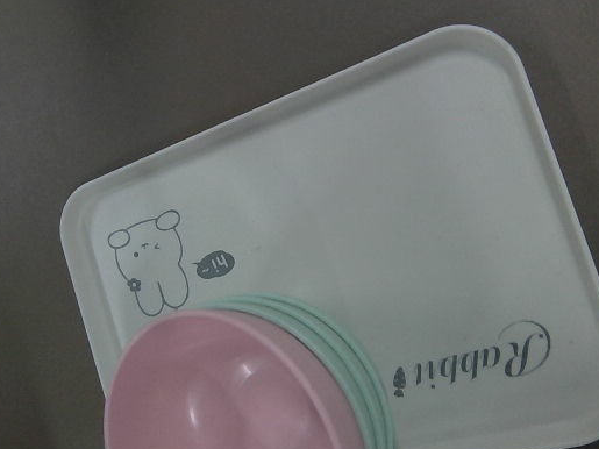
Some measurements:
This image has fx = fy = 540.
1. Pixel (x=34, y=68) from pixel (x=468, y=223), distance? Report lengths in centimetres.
31.8 cm
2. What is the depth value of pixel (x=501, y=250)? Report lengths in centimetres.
28.5 cm
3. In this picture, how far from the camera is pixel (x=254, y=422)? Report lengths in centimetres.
29.5 cm
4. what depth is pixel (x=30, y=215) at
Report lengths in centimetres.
39.2 cm
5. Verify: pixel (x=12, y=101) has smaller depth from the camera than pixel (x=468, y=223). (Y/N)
N
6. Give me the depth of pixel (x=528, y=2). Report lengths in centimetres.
27.7 cm
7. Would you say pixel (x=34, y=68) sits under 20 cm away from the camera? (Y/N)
N
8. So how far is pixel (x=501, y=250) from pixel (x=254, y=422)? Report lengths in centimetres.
16.2 cm
